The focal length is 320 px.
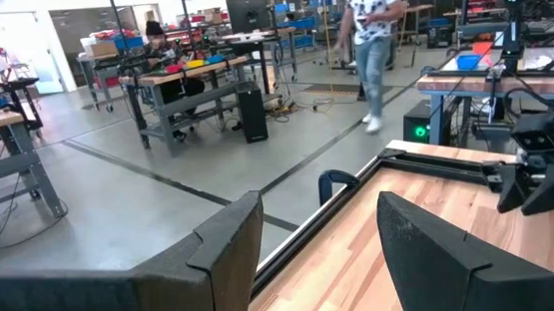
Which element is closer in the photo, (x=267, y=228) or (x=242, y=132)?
(x=267, y=228)

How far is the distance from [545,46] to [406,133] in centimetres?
93.7

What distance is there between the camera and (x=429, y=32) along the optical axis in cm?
576.0

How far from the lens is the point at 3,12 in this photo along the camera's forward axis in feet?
17.464

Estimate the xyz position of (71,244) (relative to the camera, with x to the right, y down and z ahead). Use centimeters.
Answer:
(-146.3, 63.6, 236.4)

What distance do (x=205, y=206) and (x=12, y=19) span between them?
17.625 feet

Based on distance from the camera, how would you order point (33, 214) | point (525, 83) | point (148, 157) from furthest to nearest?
point (148, 157) → point (33, 214) → point (525, 83)

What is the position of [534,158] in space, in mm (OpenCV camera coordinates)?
(366, 5, 437)

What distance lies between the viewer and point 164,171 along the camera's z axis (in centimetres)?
326.7

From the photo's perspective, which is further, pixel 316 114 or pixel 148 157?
pixel 316 114

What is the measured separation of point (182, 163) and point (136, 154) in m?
0.830

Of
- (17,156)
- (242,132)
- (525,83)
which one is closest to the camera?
(525,83)

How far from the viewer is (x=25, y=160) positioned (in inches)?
105.01

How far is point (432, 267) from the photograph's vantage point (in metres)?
0.071

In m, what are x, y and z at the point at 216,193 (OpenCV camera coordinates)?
(-0.503, 0.318, 2.717)

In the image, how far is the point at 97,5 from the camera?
5.759 metres

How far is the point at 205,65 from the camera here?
3403mm

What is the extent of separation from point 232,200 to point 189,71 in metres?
1.541

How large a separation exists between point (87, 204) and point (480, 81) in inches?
121.49

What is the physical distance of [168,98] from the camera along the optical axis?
11.752 ft

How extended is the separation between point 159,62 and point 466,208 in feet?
11.541

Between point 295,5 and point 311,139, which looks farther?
point 295,5

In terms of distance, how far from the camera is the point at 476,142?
2.314 metres
